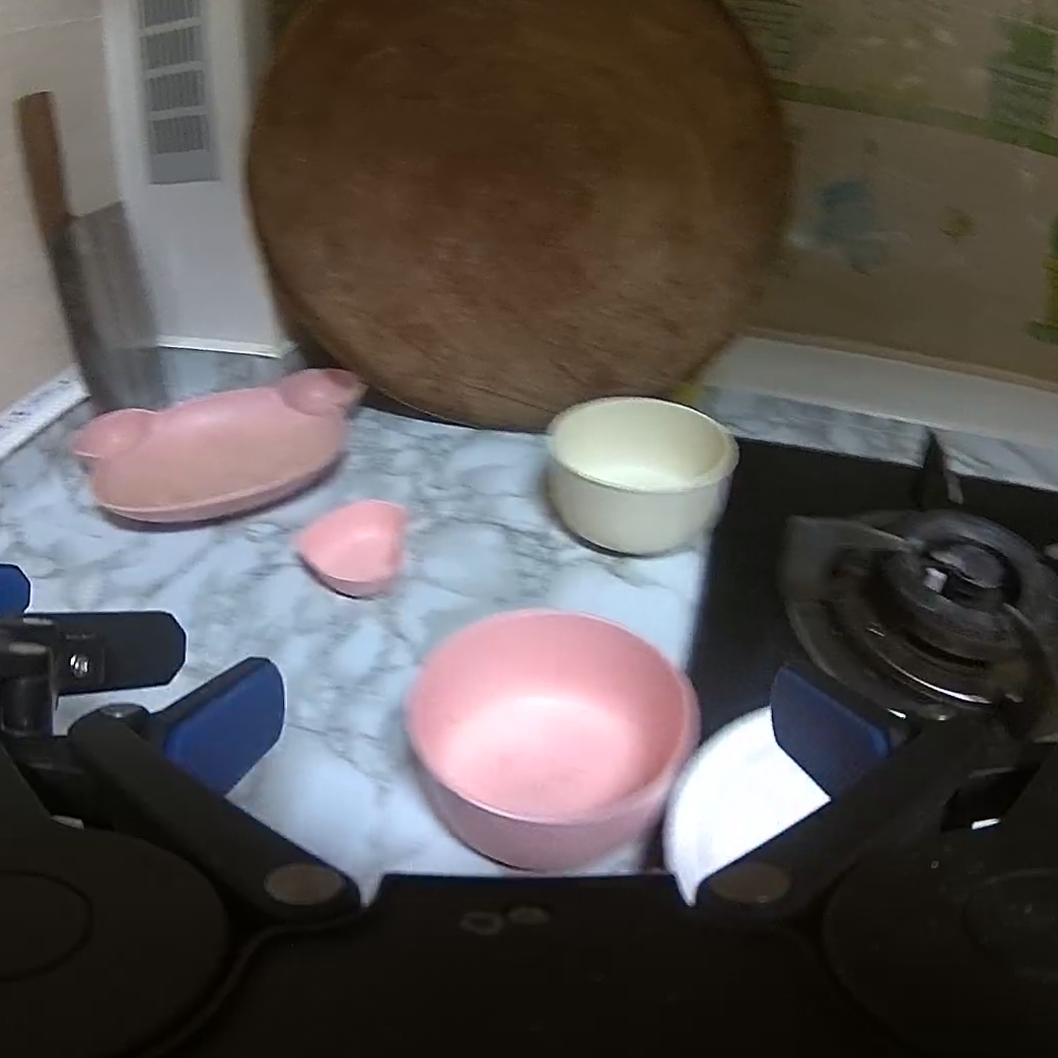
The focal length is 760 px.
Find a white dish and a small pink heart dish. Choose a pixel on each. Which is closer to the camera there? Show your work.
White dish: at (735, 804), depth ≈ 28.6 cm
Small pink heart dish: at (355, 551), depth ≈ 45.1 cm
Compare the depths: 28.6 < 45.1
Answer: white dish
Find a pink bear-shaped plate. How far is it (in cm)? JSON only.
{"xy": [213, 454], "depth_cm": 54.4}
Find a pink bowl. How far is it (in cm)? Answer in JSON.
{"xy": [548, 733], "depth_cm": 33.9}
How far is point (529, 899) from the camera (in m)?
0.056
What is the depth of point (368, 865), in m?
0.281
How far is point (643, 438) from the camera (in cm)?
49.9
